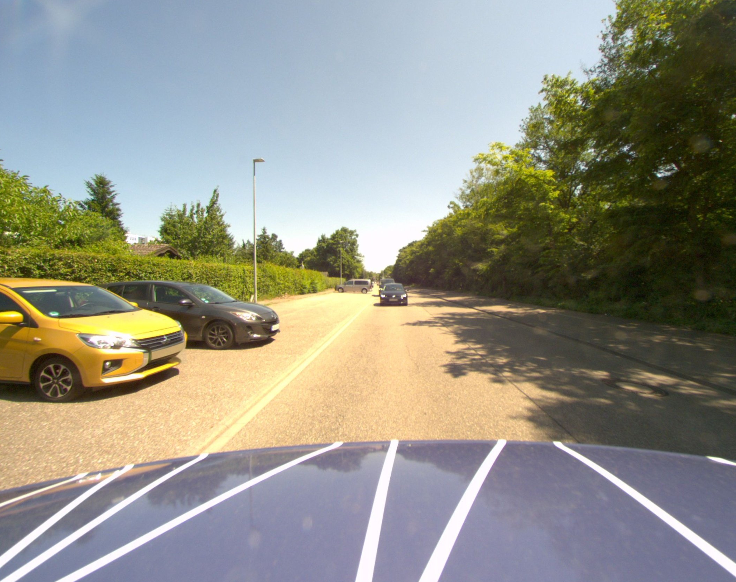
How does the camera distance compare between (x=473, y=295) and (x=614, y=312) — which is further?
(x=473, y=295)

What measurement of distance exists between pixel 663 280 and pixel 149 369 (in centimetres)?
1633

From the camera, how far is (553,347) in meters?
8.77

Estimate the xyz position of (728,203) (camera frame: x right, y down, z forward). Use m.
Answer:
(12.02, -2.90, 9.45)

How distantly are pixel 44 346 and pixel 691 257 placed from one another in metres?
15.2

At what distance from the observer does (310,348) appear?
8.20 metres

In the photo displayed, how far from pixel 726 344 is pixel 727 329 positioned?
1.61m

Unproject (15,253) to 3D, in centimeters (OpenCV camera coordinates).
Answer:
(-924, -101, 926)

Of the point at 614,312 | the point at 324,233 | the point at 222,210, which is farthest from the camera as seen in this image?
the point at 324,233

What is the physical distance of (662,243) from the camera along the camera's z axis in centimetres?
985

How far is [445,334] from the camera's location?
1052cm

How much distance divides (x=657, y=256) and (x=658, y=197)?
2.36 meters

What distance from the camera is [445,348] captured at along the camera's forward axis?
322 inches

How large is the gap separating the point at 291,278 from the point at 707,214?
2533 centimetres

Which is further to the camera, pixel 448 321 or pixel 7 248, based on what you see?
pixel 448 321

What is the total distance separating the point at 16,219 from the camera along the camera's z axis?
8.23 m

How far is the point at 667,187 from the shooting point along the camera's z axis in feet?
33.1

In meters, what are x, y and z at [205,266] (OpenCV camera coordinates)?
(-7.63, -1.21, 15.95)

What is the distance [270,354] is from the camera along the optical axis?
7.60m

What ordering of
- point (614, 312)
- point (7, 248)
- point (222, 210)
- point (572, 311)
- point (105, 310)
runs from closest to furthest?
point (105, 310), point (7, 248), point (614, 312), point (572, 311), point (222, 210)

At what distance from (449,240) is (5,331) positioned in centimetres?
4070

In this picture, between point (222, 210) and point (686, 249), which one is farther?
point (222, 210)

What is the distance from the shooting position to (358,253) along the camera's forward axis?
7868cm
